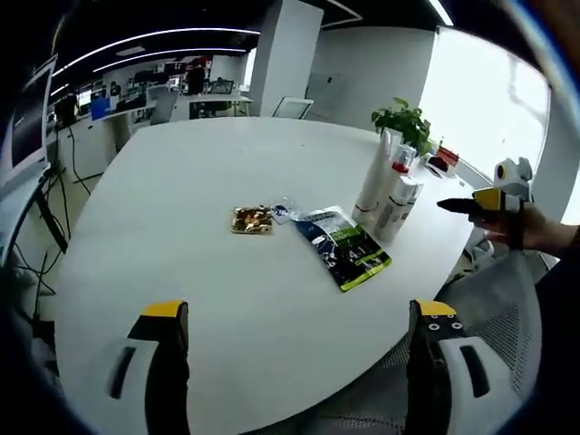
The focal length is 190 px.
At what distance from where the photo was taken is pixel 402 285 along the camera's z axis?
0.257 metres

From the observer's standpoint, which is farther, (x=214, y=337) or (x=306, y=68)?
(x=306, y=68)

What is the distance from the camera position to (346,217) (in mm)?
366

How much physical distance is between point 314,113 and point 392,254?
12.132ft

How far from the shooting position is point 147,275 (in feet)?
0.622

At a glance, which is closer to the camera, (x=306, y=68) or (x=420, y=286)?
(x=420, y=286)

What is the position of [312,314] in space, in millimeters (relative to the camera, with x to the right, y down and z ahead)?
(21, 115, 206)

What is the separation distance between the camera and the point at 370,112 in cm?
244.3

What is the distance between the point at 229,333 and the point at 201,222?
0.608 feet

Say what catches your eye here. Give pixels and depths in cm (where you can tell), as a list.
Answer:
- green-and-dark sachet [342, 247]: 29.7 cm
- mesh chair [508, 309]
- small clear sachet [283, 211]
- red collar [400, 169]: 30.5 cm
- potted plant [405, 119]: 80.1 cm
- tall white tube [371, 178]: 30.7 cm

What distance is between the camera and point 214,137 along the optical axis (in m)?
0.636

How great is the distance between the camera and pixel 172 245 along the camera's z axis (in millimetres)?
240

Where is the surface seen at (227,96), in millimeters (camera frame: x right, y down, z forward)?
(-1004, -1800, 2330)

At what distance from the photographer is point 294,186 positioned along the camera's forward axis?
0.430 metres

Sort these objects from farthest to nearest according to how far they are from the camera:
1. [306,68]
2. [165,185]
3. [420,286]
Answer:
1. [306,68]
2. [165,185]
3. [420,286]

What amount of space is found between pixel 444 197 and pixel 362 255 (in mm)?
675

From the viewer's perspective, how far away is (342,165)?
1.990 feet

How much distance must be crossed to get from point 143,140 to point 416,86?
2.911m
